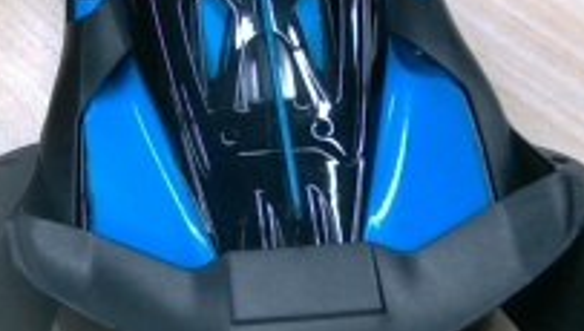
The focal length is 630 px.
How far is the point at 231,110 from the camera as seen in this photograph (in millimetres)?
75

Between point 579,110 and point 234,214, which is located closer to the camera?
point 234,214

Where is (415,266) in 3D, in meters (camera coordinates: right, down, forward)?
(0.012, 0.010, 0.066)

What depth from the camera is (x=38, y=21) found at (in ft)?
0.41

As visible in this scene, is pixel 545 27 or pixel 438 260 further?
pixel 545 27

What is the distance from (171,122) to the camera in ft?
0.25

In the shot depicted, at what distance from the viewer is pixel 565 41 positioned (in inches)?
5.32

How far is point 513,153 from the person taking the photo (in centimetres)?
7.8

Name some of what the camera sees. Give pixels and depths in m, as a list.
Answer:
- blue toy car [263,47]: 0.078 m

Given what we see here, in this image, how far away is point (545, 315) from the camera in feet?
0.27

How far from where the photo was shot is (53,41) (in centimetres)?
12.4

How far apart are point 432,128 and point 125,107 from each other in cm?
3.7

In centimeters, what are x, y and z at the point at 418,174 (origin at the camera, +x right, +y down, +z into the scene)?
(1.4, 0.1, 7.5)

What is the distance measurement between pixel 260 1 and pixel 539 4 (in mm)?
83

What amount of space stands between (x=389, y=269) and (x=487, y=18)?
0.09 meters

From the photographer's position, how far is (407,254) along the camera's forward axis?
0.218ft

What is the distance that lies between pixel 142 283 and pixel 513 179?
0.04m
